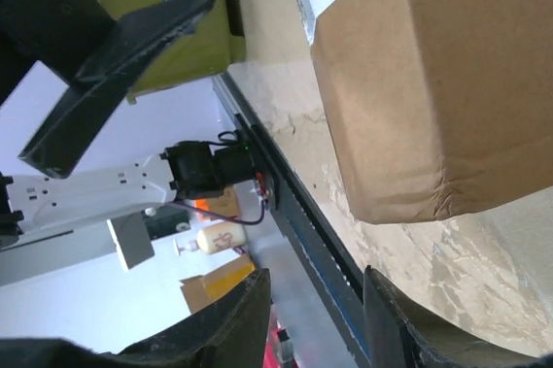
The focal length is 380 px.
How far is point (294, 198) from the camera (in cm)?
51.7
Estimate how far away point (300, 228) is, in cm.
53.4
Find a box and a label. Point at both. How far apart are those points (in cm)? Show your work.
Box: pixel (201, 290), depth ≈ 95.8 cm
Label: pixel (309, 7), depth ≈ 13.6 cm
Offset in the image plane ≈ 37.3 cm
Depth offset = 95.8 - 13.6 = 82.2 cm
Total distance = √(offset in the image plane² + depth offset²) = √(37.3² + 82.2²) = 90.3 cm
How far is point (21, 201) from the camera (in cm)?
46.0
